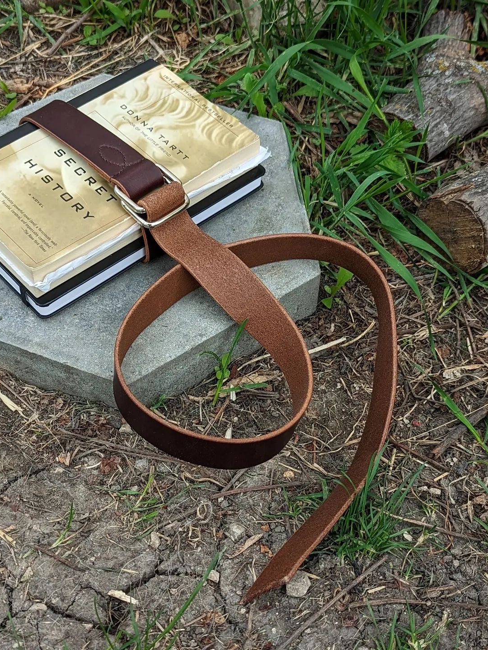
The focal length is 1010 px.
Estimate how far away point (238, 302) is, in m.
0.71
